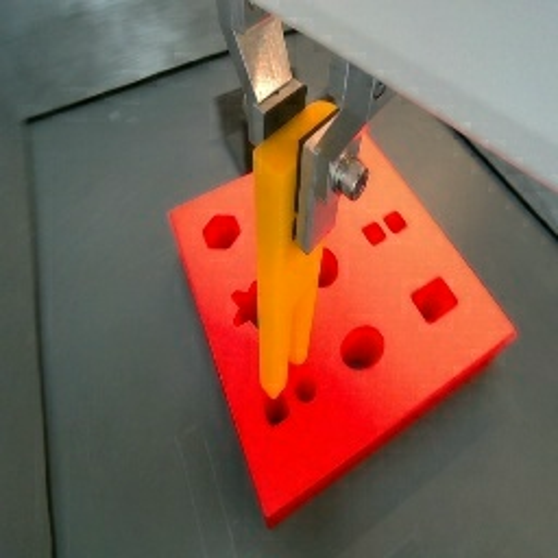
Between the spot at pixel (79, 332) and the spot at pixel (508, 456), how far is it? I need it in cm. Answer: 39.8 centimetres.
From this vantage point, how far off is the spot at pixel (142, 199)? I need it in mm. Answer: 415 millimetres.
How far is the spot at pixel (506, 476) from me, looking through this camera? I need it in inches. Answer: 10.8 inches.
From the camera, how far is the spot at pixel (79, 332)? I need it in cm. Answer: 33.6 centimetres.
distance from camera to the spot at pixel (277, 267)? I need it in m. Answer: 0.148 metres.
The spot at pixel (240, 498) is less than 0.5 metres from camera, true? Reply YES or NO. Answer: YES.
